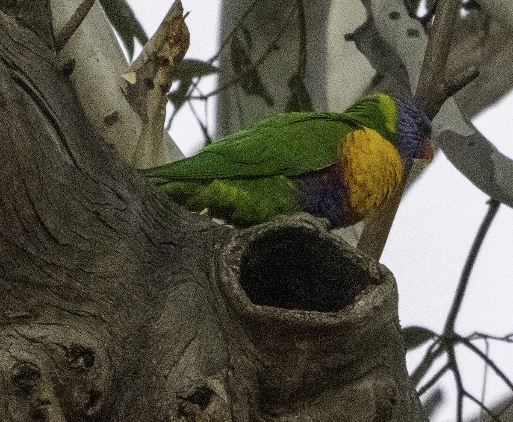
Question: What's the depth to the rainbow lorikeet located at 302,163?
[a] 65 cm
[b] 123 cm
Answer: [a] 65 cm

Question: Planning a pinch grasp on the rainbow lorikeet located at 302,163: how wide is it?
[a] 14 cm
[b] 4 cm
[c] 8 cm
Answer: [c] 8 cm

